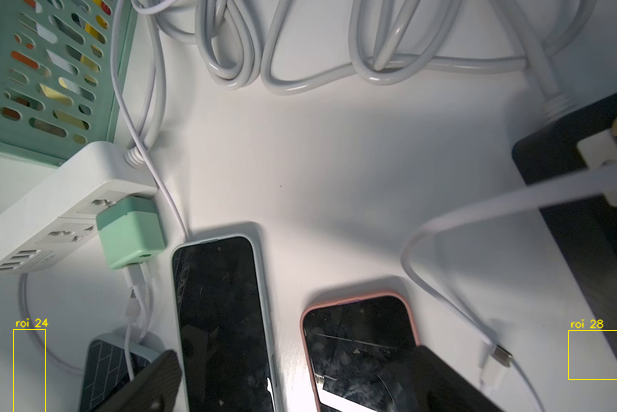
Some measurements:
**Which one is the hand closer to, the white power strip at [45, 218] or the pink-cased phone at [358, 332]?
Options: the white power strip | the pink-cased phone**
the pink-cased phone

